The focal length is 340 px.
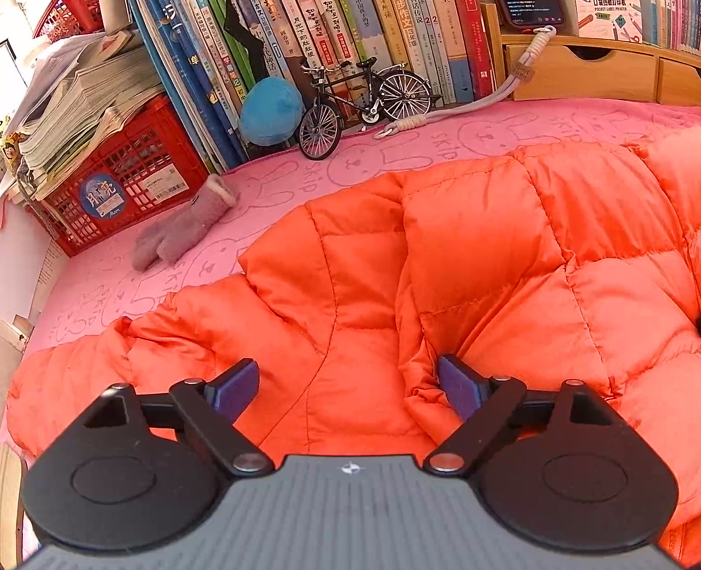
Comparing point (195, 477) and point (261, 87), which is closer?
point (195, 477)

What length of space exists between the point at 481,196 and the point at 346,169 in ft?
0.64

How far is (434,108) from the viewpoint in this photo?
1.158 feet

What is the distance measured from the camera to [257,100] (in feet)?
0.96

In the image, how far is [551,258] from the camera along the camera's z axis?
0.13m

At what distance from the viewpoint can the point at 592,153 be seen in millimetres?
134

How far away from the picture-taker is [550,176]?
0.14m

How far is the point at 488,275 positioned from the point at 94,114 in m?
0.38

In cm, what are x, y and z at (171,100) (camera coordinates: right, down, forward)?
(-19.8, -20.5, 29.1)

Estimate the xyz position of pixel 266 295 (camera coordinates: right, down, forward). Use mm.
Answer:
(-50, 6, 196)

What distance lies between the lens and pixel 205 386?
4.05 inches

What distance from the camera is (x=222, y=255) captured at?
0.928ft

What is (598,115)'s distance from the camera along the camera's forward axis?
0.27 meters

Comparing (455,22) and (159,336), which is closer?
(159,336)

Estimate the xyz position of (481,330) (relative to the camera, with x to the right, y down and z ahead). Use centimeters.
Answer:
(5.8, 2.0, 14.0)

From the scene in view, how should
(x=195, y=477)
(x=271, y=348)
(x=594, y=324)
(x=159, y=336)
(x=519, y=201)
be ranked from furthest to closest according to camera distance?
1. (x=159, y=336)
2. (x=271, y=348)
3. (x=519, y=201)
4. (x=594, y=324)
5. (x=195, y=477)

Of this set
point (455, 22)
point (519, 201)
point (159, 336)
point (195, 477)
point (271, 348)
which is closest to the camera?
point (195, 477)

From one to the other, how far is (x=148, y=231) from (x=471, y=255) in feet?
1.16

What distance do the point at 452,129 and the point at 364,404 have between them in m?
0.29

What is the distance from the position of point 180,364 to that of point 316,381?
0.277 ft

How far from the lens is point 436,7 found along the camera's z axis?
0.860 feet

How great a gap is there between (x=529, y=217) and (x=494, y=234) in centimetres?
1.9

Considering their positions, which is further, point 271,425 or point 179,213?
point 179,213
